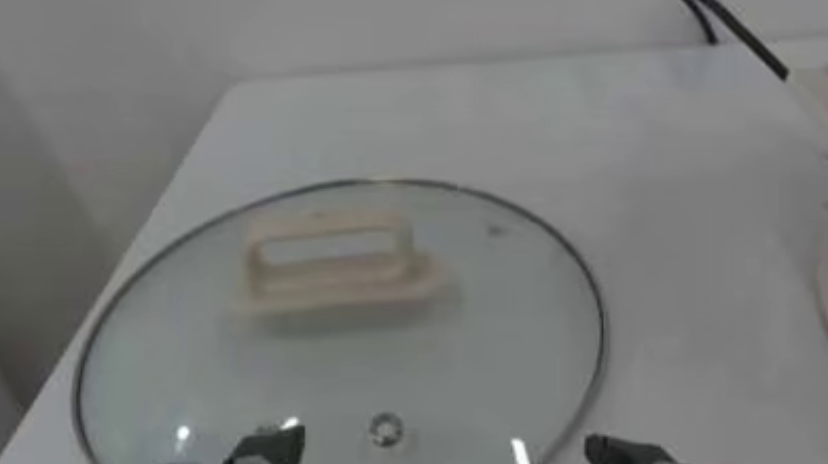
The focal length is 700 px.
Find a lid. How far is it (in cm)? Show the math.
Pixel: (375, 312)
Edges: (83, 350), (604, 337)
Span in pixels = √((604 - 83)² + (350 - 337)²) = 521 px
True span ≈ 27.5 cm
Depth = focal length × true span / span in pixels = 700 × 27.5 / 521 = 36.9 cm
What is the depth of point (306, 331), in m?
0.37
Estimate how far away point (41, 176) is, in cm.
72.4
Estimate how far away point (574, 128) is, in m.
0.53
